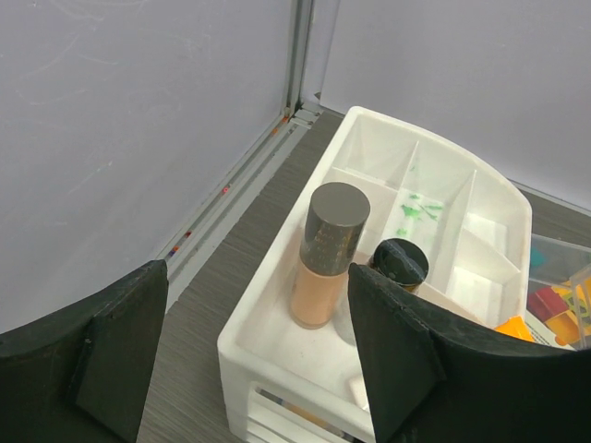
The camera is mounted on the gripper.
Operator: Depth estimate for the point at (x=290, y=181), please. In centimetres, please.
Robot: 63.9 cm
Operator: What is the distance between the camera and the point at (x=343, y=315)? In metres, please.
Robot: 0.266 m
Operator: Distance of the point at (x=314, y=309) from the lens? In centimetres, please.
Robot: 25.8 cm
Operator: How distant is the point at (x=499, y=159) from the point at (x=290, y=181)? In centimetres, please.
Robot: 35.5 cm
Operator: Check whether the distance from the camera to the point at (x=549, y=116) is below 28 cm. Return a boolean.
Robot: false
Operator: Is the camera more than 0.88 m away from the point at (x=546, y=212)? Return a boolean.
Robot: false
